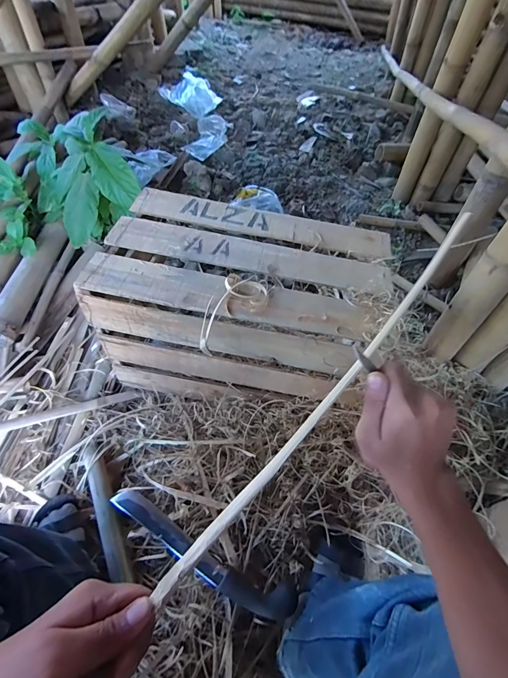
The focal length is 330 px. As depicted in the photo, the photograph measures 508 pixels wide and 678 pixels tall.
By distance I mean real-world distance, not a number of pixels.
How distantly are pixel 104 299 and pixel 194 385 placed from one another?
0.990 feet

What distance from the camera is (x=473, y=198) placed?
1.007 meters

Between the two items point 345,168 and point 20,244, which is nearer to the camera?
point 20,244

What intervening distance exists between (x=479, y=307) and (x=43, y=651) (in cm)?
88.6

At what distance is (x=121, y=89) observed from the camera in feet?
6.313

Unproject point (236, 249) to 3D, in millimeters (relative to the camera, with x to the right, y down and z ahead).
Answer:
(-36, -187, 696)

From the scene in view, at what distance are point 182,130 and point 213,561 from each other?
1835 millimetres

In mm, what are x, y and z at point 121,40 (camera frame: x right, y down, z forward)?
(-528, -1188, 1327)

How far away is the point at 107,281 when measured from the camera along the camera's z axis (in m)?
0.616

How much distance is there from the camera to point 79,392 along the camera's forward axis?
863mm

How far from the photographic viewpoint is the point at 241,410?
2.515ft

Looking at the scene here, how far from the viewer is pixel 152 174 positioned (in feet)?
4.742

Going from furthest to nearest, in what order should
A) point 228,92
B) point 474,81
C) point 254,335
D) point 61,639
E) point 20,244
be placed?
1. point 228,92
2. point 474,81
3. point 20,244
4. point 254,335
5. point 61,639

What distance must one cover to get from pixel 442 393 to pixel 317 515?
0.416m

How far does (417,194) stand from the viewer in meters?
1.441

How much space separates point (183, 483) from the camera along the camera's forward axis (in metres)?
0.685

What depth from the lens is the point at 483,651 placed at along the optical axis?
245 mm

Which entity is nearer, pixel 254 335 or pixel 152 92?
pixel 254 335

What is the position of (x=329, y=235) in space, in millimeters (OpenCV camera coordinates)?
(168, -231, 747)

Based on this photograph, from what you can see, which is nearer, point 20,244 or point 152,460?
point 152,460

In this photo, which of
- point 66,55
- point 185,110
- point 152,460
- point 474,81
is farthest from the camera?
point 185,110

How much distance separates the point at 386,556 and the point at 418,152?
145.1cm

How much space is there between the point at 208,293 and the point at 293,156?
1.397 m
